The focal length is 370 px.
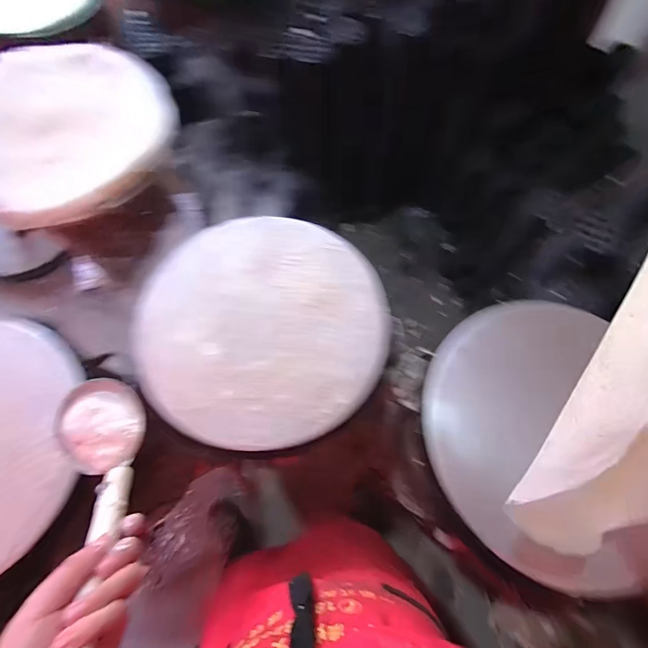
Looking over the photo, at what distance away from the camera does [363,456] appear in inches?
41.20

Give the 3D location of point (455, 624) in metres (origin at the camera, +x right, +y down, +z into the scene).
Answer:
(0.407, 0.930, 1.154)

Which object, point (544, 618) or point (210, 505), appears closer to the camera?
point (544, 618)

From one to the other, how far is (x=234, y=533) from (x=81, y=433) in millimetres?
954

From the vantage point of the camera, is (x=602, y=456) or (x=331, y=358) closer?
(x=602, y=456)

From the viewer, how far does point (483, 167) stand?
1346 millimetres

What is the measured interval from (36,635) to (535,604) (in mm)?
854

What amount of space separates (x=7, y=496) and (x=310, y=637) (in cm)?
44.3

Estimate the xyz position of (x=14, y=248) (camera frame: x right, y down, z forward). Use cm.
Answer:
(-112.9, -27.4, 136.0)

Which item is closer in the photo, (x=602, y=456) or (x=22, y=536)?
(x=602, y=456)

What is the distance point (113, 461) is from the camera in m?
0.378

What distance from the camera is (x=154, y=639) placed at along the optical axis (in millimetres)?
1071

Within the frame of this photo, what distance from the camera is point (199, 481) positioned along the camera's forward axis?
4.051 feet

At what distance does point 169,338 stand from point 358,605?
408 mm

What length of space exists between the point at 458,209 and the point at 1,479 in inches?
59.79

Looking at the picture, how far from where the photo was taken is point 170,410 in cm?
53.8

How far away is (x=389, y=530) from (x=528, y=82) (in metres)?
1.608

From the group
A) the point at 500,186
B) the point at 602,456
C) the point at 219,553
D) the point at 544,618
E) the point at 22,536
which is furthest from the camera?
the point at 500,186

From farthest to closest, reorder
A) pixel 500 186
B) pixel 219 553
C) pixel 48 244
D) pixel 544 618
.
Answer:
pixel 48 244
pixel 500 186
pixel 219 553
pixel 544 618

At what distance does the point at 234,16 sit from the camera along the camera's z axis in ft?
3.096

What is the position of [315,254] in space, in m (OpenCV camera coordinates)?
(-0.014, -0.109, 0.591)

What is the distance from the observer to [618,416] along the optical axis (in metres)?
0.230

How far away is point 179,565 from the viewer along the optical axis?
115.3cm
